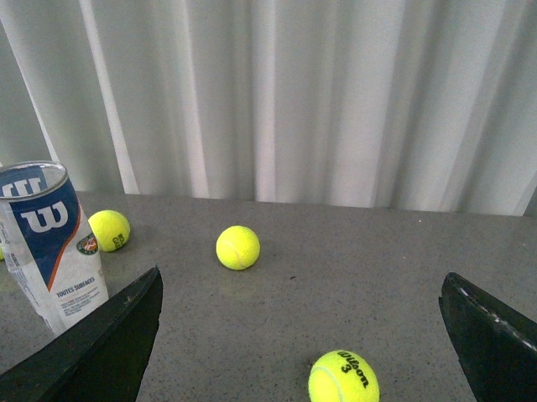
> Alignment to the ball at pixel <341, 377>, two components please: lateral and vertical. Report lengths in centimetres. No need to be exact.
That's 6 cm right and 22 cm down.
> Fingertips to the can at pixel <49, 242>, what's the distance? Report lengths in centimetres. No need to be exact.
Close to 30 cm.
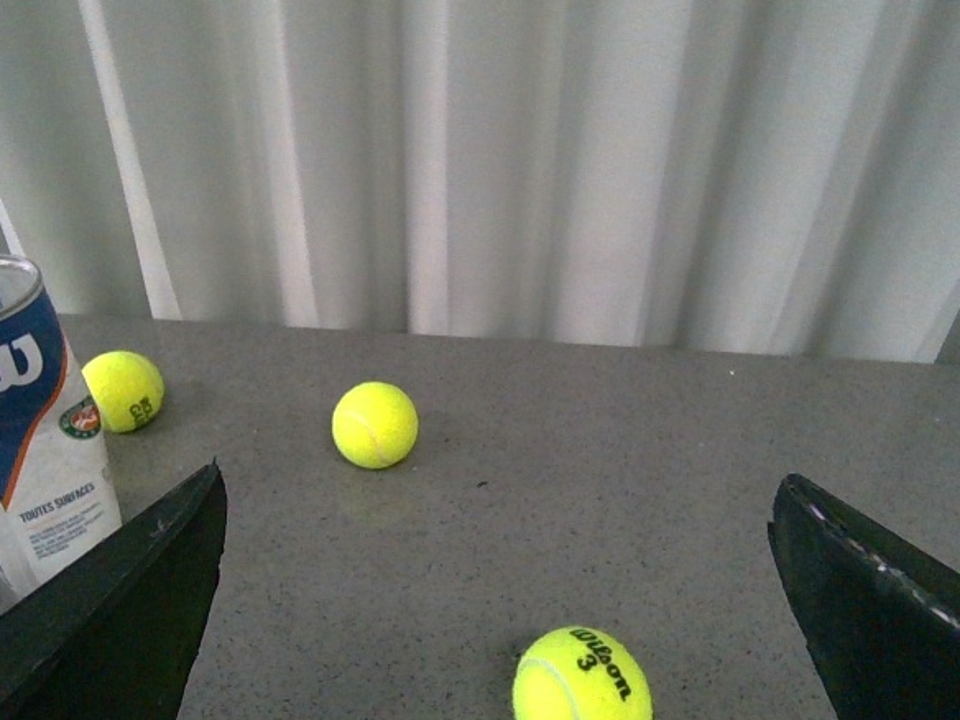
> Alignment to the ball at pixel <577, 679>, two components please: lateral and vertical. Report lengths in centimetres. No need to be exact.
That's 6 cm right and 22 cm down.
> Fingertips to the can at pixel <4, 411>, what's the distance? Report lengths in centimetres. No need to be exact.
Close to 30 cm.
